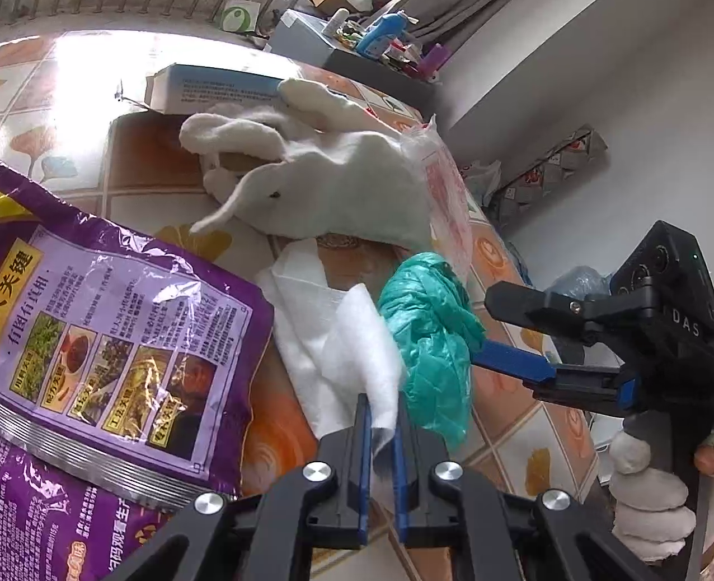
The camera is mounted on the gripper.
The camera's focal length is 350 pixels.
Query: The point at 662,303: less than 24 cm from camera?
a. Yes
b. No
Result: a
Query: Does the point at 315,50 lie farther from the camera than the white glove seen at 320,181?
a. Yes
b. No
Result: a
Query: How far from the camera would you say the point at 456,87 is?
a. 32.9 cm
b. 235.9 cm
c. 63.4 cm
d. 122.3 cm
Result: d
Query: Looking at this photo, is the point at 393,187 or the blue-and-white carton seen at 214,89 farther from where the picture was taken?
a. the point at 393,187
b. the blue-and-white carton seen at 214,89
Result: a
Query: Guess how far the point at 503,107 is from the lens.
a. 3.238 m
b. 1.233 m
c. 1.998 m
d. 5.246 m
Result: b
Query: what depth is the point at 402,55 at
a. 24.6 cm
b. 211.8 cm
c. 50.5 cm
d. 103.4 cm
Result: d
